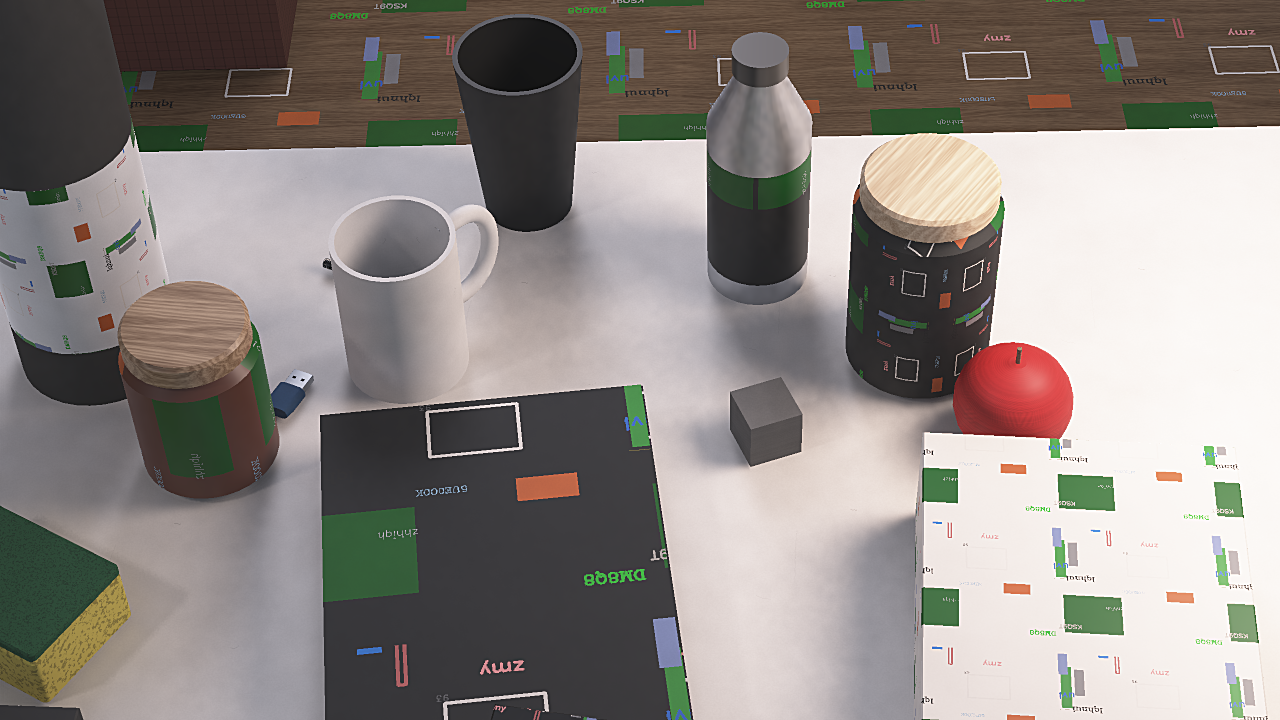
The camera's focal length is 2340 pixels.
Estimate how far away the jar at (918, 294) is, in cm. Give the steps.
Real size ≈ 14.2 cm
Endpoints: (907, 397), (936, 134)
Size in the image = √((936 - 907)² + (397 - 134)²) = 265 px
Depth = focal length × real size / size in the image = 2340 × 14.2 / 265 = 125.4 cm
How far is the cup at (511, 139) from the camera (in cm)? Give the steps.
Real size ≈ 12.3 cm
Endpoints: (505, 227), (520, 14)
Size in the image = √((520 - 505)² + (227 - 14)²) = 214 px
Depth = focal length × real size / size in the image = 2340 × 12.3 / 214 = 134.5 cm
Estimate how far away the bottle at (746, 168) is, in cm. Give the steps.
Real size ≈ 5.5 cm
Endpoints: (707, 168), (810, 168)
Size in the image = 810 - 707 = 103 px
Depth = focal length × real size / size in the image = 2340 × 5.5 / 103 = 125.0 cm
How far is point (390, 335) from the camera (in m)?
1.227
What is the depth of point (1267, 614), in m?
1.150
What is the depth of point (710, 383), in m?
1.270
